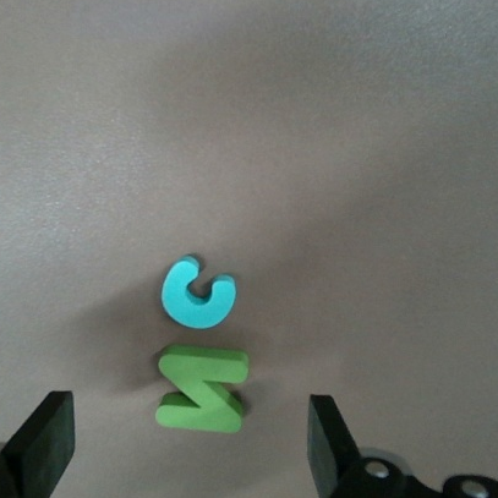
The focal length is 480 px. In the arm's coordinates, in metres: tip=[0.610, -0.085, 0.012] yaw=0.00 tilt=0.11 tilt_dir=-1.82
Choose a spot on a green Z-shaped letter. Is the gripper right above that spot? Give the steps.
Green Z-shaped letter: at (201, 388)
Spot straight below the gripper: (193, 407)
Error right in the image: about 0.003 m
Error up in the image: about 0.007 m
Image right, in the arm's axes = (cos(yaw), sin(yaw)) = (cos(0.00), sin(0.00)) = (1.000, 0.000)
Image up, in the arm's axes = (-sin(yaw), cos(yaw)) = (0.000, 1.000)
Move = error right * image right + error up * image up = 0.003 * (1.000, 0.000) + 0.007 * (0.000, 1.000) = (0.003, 0.007) m
Goal = tip + move = (0.610, -0.085) + (0.003, 0.007) = (0.613, -0.078) m
Length of the move = sqrt(0.003^2 + 0.007^2) = 0.008 m
Lined up (within 0.02 m)? 0.008 < 0.02, so yes
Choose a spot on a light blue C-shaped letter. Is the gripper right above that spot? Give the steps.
Light blue C-shaped letter: at (197, 315)
Spot straight below the gripper: (193, 407)
Error right in the image: about 0.003 m
Error up in the image: about 0.036 m
Image right, in the arm's axes = (cos(yaw), sin(yaw)) = (cos(0.00), sin(0.00)) = (1.000, 0.000)
Image up, in the arm's axes = (-sin(yaw), cos(yaw)) = (0.000, 1.000)
Move = error right * image right + error up * image up = 0.003 * (1.000, 0.000) + 0.036 * (0.000, 1.000) = (0.003, 0.036) m
Goal = tip + move = (0.610, -0.085) + (0.003, 0.036) = (0.613, -0.049) m
Length of the move = sqrt(0.003^2 + 0.036^2) = 0.036 m
Lined up (within 0.02 m)? 0.036 >= 0.02, so no
